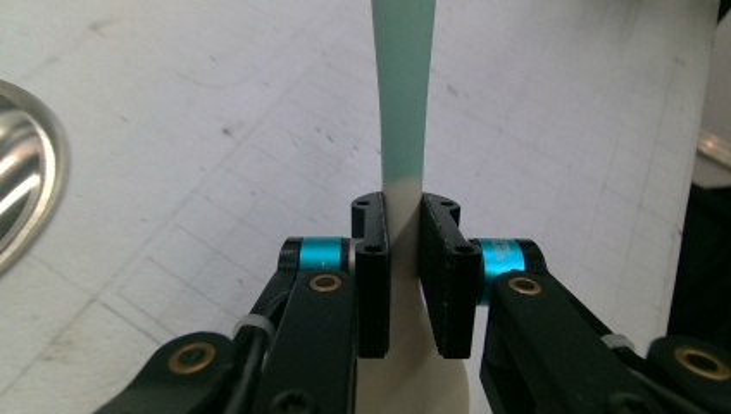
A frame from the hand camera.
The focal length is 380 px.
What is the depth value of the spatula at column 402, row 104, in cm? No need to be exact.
8 cm from the camera.
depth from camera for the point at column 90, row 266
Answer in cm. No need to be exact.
The depth is 17 cm.
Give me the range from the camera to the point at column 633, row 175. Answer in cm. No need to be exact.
Estimated at 24 cm.
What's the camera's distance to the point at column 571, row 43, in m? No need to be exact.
It's 0.29 m away.
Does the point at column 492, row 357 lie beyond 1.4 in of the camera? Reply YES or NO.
YES.
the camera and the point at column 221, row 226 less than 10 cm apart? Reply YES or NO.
NO.
